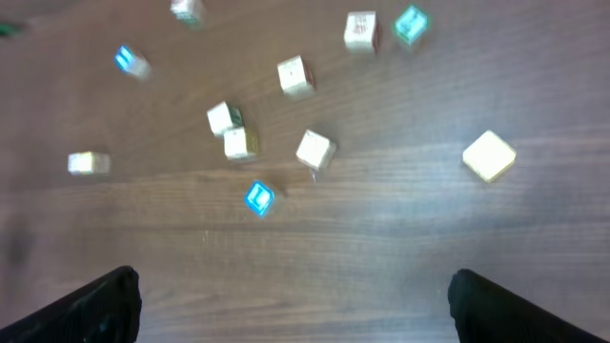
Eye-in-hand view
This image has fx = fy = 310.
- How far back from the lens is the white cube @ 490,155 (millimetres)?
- 258 mm.
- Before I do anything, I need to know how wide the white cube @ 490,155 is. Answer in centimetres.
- 3.3 cm.
